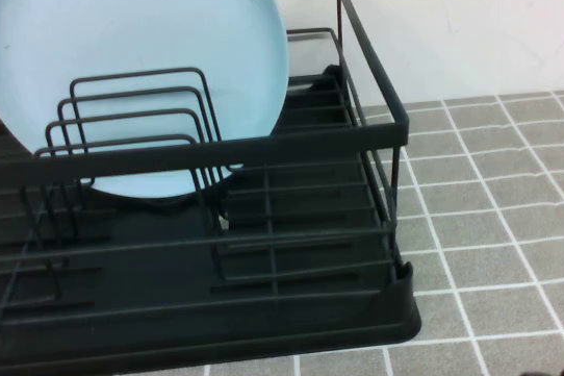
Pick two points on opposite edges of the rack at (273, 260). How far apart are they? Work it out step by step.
True size ≈ 13.7 cm
Opposite edges: (172, 68), (205, 362)
Apparent size = √((205 - 172)² + (362 - 68)²) = 296 px
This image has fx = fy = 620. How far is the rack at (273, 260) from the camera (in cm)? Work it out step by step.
Depth = focal length · true size / apparent size = 620 · 13.7 / 296 = 28.7 cm
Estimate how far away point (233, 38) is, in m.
0.30
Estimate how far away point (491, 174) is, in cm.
37.1
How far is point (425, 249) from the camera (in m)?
0.32
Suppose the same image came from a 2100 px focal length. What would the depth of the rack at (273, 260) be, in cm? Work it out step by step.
Depth = focal length · true size / apparent size = 2100 · 13.7 / 296 = 97.2 cm
